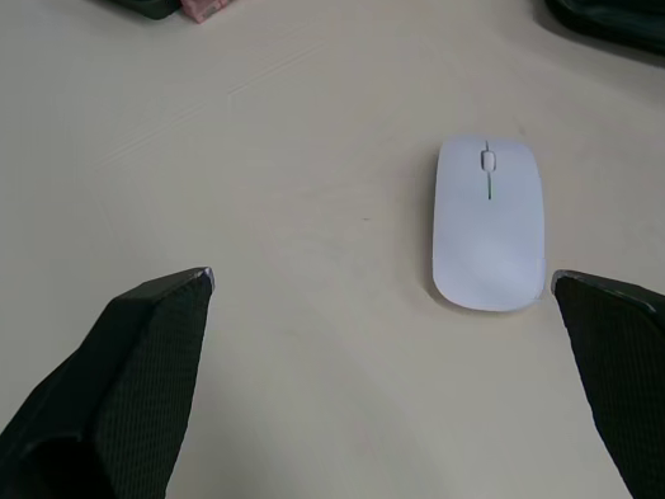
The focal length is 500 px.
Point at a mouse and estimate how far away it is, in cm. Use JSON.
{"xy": [489, 225], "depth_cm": 26.4}
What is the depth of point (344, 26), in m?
0.39
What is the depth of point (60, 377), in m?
0.06
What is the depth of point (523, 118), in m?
0.32
